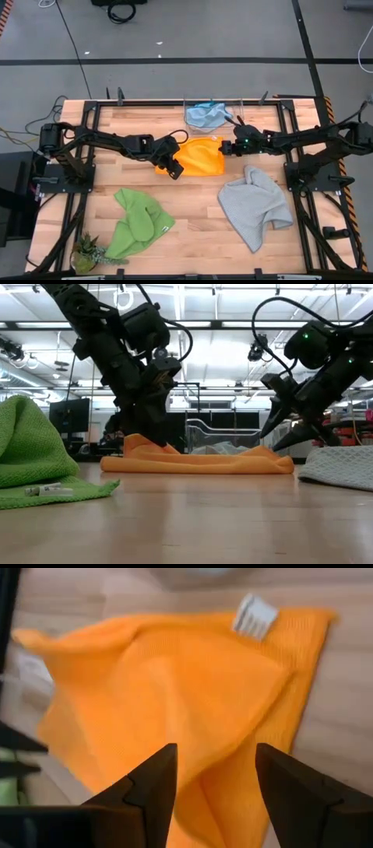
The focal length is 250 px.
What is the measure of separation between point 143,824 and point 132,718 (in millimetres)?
164

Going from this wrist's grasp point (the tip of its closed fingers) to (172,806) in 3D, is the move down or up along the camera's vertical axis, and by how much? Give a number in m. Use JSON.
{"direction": "down", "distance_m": 0.018}

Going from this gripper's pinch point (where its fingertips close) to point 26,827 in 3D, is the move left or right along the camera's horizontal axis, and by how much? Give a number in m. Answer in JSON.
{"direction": "left", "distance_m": 0.038}

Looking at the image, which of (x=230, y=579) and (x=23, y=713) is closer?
(x=230, y=579)

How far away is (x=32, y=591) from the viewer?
447 millimetres

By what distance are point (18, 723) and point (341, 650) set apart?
1.556ft

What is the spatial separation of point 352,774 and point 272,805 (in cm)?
5.8

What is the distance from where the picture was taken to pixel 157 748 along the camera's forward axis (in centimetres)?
19.3

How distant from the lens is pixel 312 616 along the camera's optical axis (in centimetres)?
13.6

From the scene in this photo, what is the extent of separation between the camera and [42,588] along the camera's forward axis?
41.6cm

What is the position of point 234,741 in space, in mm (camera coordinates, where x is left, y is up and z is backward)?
(-28, -20, -145)

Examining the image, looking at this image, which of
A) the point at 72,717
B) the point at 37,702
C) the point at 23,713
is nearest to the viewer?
the point at 72,717

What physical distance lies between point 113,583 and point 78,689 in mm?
122

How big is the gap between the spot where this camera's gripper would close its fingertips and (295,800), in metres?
0.040

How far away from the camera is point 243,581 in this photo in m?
0.163

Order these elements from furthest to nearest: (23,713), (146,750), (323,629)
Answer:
(23,713), (146,750), (323,629)

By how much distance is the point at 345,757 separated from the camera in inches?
4.81

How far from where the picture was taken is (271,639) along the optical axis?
14.9cm

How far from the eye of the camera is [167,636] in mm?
198

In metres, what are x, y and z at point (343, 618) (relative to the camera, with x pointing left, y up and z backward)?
(-0.083, 0.047, -0.129)

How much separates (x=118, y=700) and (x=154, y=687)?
5.3 centimetres

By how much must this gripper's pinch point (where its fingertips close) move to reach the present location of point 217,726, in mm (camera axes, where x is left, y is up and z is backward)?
(-4, 8, -44)

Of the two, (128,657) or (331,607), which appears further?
(128,657)

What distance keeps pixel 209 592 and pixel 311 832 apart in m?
0.169

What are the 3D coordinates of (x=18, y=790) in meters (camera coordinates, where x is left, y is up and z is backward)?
(0.262, -0.128, -0.399)

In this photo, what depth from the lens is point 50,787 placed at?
12.97 inches

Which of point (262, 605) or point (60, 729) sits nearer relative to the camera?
point (262, 605)
